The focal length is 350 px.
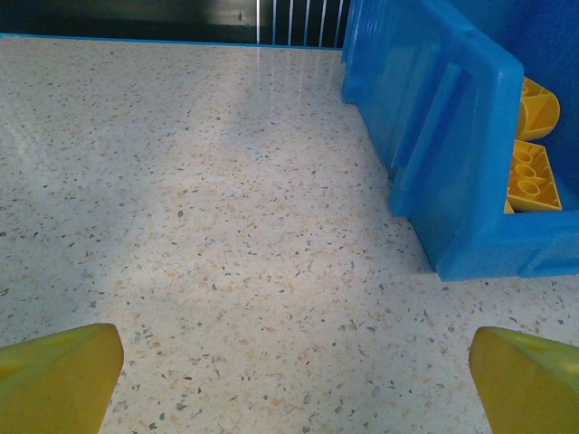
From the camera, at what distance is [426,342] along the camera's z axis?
173mm

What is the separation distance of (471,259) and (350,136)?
0.15 m

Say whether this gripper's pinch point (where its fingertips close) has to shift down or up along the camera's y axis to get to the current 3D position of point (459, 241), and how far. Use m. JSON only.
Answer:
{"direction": "up", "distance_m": 0.023}

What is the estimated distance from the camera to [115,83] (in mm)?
316

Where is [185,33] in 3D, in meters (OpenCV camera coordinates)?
(-0.120, -0.213, 0.405)

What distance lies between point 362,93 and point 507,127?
0.573 ft

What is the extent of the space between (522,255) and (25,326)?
23.3 centimetres

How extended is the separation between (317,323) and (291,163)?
0.12 meters

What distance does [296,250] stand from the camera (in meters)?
0.20

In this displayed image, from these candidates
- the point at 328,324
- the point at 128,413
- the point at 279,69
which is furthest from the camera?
the point at 279,69

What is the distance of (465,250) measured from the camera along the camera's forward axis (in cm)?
15.2

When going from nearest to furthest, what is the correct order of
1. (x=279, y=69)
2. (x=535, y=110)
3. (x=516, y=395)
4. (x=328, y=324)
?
(x=516, y=395)
(x=328, y=324)
(x=535, y=110)
(x=279, y=69)

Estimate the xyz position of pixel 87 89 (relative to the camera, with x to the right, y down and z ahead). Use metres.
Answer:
(-0.178, -0.111, 0.306)

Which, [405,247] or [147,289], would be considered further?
[405,247]

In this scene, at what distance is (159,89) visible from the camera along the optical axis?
12.31 inches

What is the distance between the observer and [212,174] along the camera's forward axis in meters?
0.24

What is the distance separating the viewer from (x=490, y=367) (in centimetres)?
8.4

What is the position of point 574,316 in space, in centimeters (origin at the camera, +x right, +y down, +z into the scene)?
(15.3, 5.4, 18.7)

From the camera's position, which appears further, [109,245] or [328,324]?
[109,245]

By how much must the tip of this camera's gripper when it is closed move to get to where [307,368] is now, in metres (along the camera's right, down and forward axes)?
(0.007, 0.035, 0.068)

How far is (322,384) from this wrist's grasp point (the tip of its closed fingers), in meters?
0.08

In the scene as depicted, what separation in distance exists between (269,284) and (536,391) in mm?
134

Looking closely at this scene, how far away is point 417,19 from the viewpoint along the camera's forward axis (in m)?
0.18

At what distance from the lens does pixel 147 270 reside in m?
0.19

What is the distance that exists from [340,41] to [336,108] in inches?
6.24

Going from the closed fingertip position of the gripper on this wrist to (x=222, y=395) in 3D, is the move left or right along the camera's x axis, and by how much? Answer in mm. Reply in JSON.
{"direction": "left", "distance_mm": 30}

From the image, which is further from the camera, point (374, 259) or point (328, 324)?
point (374, 259)
